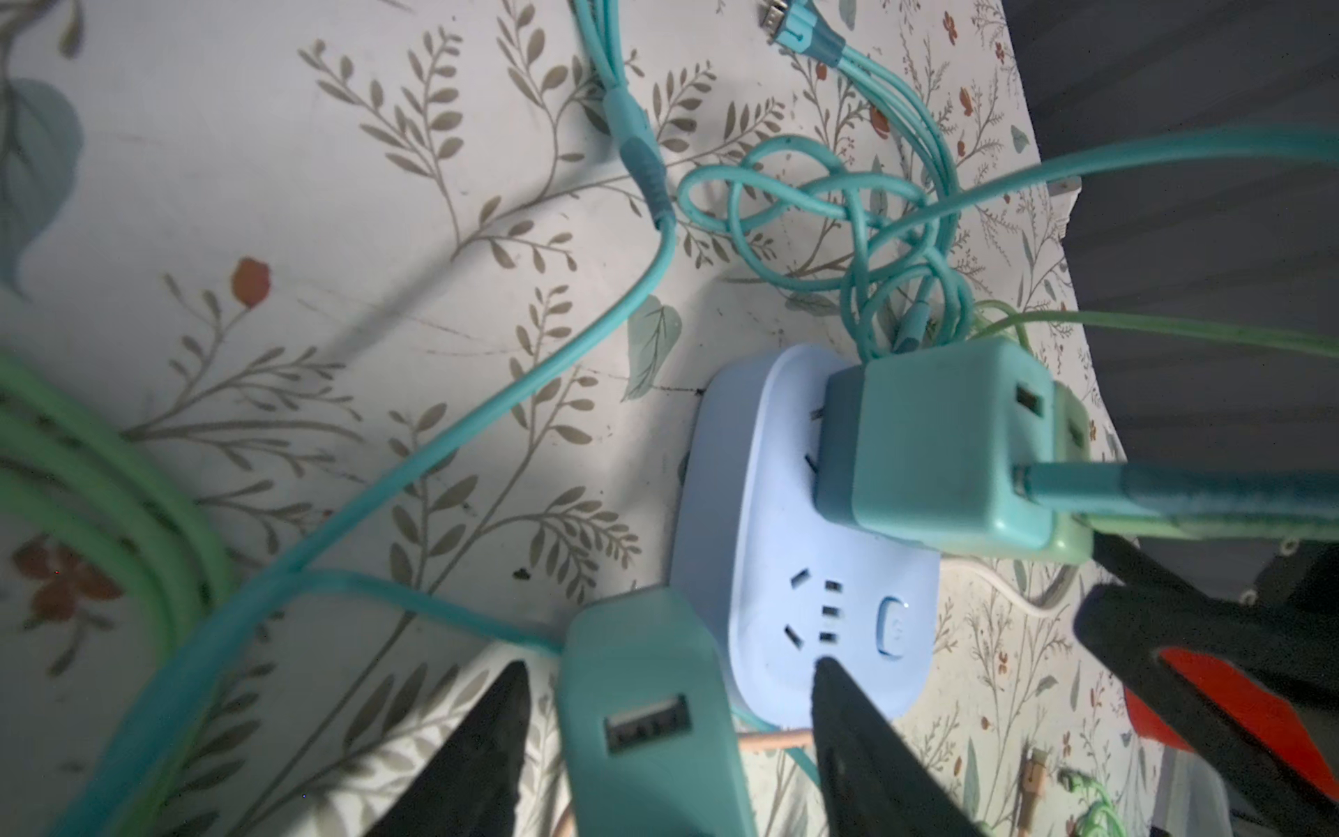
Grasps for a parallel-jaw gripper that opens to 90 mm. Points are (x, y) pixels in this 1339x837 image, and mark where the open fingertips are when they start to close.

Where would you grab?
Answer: [[511, 297], [619, 380]]

